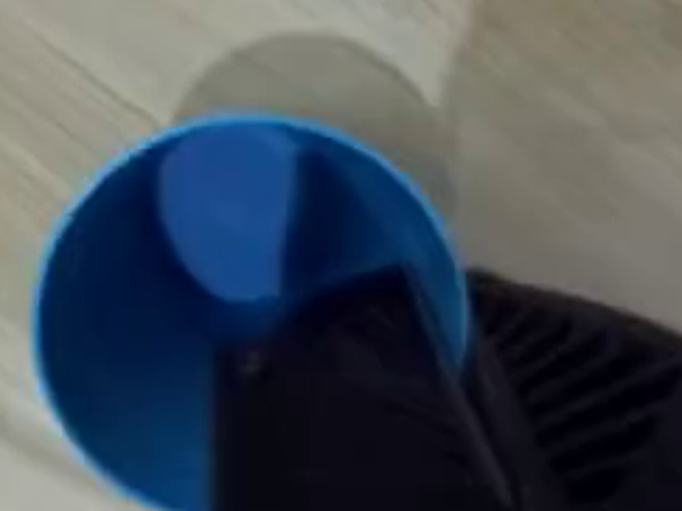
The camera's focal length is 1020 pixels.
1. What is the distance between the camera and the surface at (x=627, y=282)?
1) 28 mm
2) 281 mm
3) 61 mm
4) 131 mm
2
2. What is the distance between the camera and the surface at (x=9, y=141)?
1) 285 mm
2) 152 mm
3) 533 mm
1
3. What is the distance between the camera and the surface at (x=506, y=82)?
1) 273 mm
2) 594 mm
1
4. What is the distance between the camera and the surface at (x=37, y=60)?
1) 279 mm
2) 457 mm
1
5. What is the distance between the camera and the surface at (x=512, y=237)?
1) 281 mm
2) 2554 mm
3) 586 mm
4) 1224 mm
1
